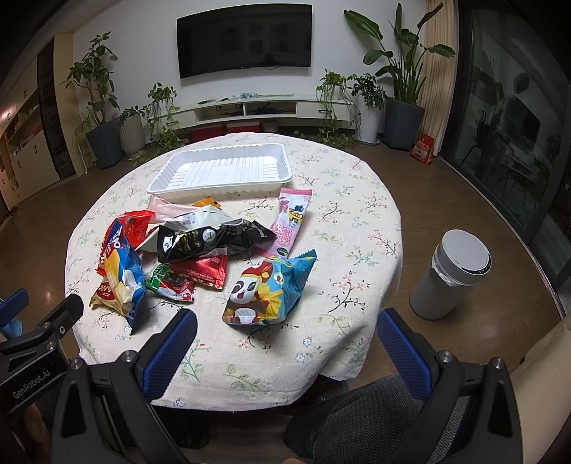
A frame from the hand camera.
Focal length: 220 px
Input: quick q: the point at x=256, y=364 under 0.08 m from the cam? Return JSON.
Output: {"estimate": false}
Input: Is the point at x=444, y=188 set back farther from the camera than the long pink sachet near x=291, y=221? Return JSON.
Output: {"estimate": true}
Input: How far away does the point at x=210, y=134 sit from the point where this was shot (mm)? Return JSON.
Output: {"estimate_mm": 1970}
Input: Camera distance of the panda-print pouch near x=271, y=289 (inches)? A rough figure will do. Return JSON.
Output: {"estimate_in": 7}
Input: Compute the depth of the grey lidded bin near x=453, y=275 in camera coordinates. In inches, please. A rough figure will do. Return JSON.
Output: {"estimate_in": 21}
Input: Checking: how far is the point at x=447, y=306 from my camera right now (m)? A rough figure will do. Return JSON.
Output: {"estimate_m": 0.63}
